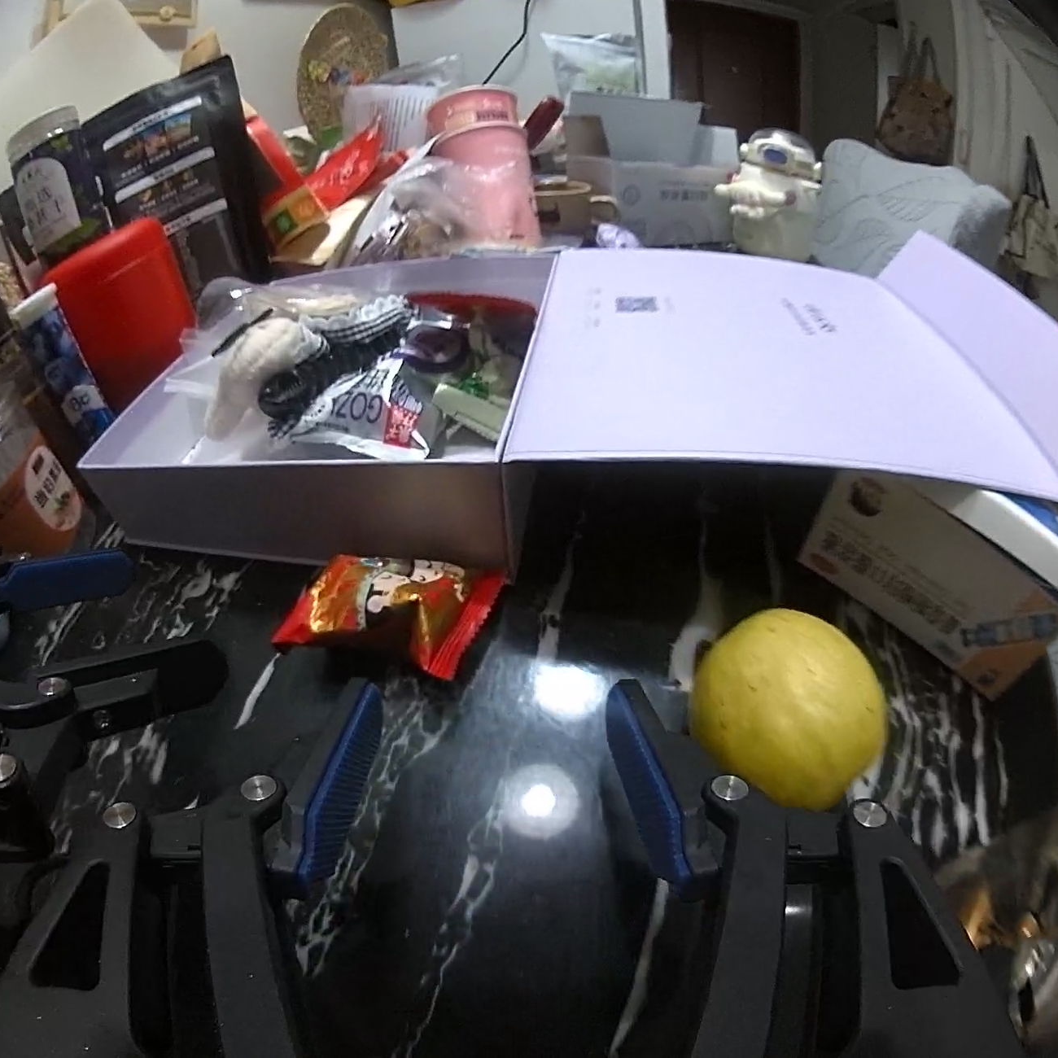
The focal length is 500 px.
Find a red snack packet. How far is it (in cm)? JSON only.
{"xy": [425, 611], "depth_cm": 14.8}
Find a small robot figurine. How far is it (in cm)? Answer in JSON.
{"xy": [773, 192], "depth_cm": 35.7}
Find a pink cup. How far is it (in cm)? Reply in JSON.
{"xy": [493, 163], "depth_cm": 31.8}
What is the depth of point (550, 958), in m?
0.106
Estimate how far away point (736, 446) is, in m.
0.129
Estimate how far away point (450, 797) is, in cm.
14.1
